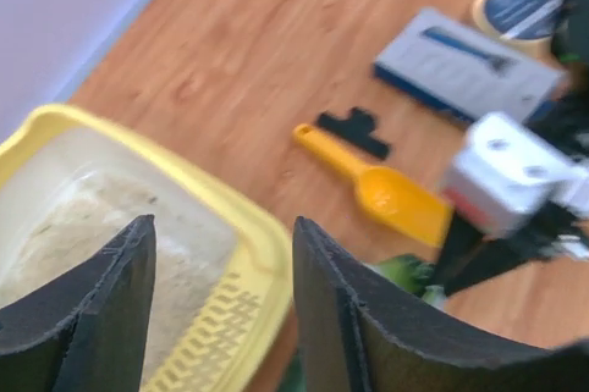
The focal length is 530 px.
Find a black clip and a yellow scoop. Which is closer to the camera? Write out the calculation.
Black clip: pixel (354, 126), depth ≈ 66.0 cm
Yellow scoop: pixel (379, 187), depth ≈ 59.5 cm
Compare the depths: 59.5 < 66.0
Answer: yellow scoop
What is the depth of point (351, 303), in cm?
8.8
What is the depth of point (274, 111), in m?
0.699
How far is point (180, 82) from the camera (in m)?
0.748
